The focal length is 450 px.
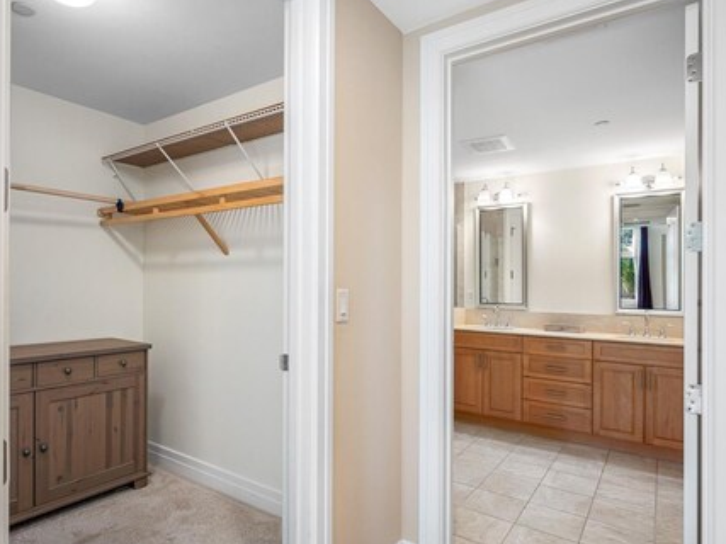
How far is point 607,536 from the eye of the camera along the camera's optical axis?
2348 millimetres

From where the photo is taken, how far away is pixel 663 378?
11.0ft

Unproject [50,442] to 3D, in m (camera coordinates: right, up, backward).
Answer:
(-1.66, -0.91, -2.22)

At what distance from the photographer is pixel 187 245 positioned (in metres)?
2.87

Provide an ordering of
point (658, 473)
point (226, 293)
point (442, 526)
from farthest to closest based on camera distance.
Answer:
point (658, 473), point (226, 293), point (442, 526)

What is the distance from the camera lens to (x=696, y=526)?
1462 millimetres

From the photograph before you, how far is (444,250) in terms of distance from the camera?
1.93 meters

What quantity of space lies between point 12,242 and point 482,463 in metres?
3.40

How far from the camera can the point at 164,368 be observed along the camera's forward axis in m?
2.97

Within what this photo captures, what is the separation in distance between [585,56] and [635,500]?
253cm

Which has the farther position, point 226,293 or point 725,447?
point 226,293

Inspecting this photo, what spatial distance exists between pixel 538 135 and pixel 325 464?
2.94 metres

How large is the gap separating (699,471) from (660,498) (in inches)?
67.6

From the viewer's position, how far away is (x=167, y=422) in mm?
2934

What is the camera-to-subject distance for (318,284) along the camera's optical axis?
4.80 feet

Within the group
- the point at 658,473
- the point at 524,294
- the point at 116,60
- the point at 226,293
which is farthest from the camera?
the point at 524,294

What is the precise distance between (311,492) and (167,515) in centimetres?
139

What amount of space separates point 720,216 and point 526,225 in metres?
3.12

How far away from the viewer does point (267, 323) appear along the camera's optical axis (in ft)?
8.24

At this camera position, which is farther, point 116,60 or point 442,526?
point 116,60

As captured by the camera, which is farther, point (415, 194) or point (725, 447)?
point (415, 194)

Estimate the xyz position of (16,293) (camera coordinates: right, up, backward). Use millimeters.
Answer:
(-2027, -126, -2447)

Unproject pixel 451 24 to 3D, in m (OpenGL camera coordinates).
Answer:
(0.35, 1.02, -1.90)
